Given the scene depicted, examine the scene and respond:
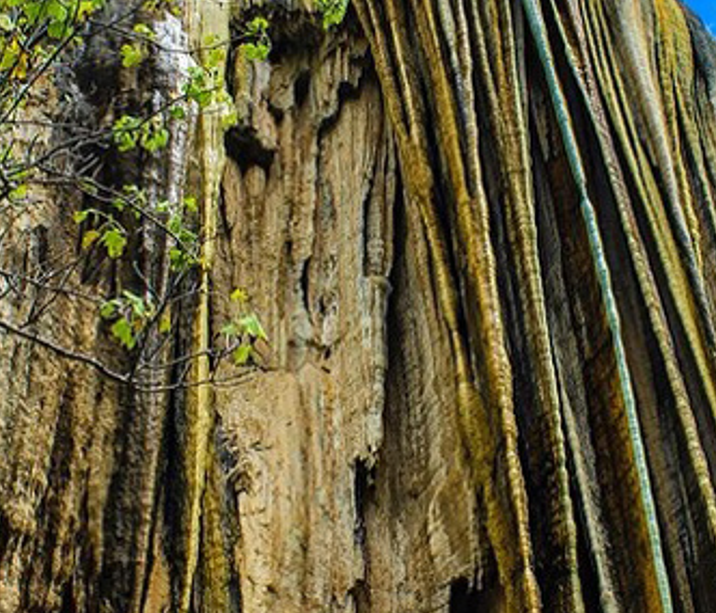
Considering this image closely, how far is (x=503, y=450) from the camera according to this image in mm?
10709

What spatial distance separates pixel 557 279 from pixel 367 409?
182cm

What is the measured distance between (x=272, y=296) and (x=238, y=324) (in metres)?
5.29

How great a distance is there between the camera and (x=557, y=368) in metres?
11.5

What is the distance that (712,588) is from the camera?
400 inches

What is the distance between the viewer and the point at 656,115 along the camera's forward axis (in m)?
13.2

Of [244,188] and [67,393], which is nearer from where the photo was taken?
[67,393]

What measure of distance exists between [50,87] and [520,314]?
15.0 ft

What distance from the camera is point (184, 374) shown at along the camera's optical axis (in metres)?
11.5

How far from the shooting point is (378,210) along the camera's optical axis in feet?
43.1

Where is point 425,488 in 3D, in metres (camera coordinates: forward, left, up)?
(11.45, -0.51, -1.36)

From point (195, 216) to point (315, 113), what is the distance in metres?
1.97

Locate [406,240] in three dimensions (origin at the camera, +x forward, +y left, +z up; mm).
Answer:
(12918, -409, 554)

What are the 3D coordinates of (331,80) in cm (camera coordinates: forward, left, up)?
(1410, 25, 207)

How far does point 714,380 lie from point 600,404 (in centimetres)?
88

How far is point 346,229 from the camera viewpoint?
13.1 m

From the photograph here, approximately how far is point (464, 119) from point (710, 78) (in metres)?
3.36

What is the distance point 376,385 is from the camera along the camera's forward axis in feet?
39.4

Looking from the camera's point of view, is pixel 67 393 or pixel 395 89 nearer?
pixel 67 393

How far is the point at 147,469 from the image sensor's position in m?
11.1
